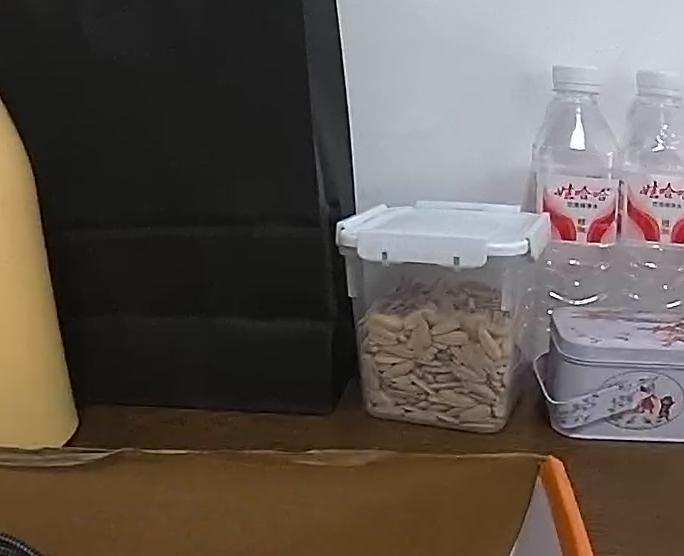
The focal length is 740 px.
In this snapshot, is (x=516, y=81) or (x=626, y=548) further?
(x=516, y=81)

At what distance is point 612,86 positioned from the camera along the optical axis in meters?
0.515

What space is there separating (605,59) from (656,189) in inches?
4.17

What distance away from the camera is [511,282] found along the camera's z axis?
0.426 meters

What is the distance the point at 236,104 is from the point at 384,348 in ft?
0.588

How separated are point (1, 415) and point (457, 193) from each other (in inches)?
14.19

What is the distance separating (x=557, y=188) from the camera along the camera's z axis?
0.500 meters

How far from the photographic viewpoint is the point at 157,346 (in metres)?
0.507

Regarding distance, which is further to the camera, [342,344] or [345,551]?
[342,344]

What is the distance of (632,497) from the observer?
378mm

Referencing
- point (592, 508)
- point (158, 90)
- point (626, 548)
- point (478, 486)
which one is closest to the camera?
point (478, 486)

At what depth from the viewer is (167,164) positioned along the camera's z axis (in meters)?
0.482

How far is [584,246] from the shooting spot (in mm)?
501

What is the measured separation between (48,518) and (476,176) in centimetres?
38.9

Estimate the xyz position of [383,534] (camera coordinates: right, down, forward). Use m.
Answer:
(0.018, 0.106, 0.296)

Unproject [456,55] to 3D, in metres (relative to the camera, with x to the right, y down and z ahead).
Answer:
(0.087, -0.168, 0.536)

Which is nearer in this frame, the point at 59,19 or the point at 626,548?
the point at 626,548

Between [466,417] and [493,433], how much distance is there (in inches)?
0.82

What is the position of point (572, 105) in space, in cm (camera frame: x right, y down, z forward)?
(16.3, -12.6, 50.2)

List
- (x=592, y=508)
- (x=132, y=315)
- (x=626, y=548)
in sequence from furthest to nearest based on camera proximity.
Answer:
1. (x=132, y=315)
2. (x=592, y=508)
3. (x=626, y=548)

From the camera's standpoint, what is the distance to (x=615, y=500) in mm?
375

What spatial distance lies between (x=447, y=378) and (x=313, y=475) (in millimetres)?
181

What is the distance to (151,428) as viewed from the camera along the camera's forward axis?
48.6cm
